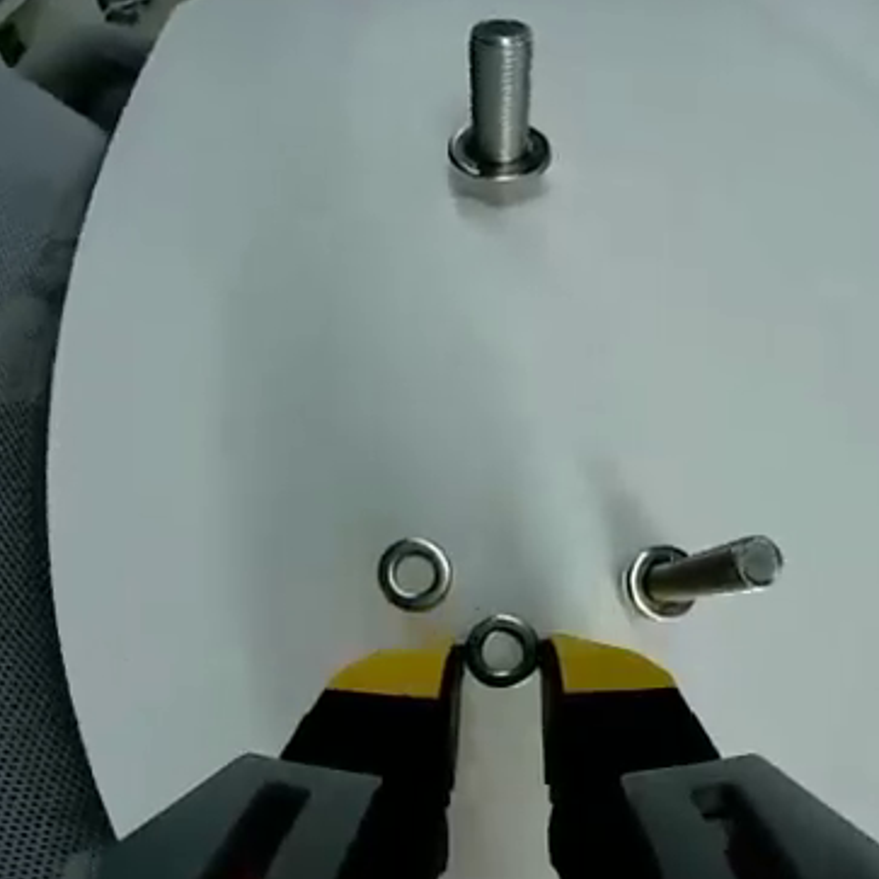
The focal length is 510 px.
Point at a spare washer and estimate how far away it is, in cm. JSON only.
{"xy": [415, 572], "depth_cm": 13.1}
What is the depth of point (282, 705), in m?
0.117
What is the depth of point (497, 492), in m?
0.139
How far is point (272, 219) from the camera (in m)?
0.180
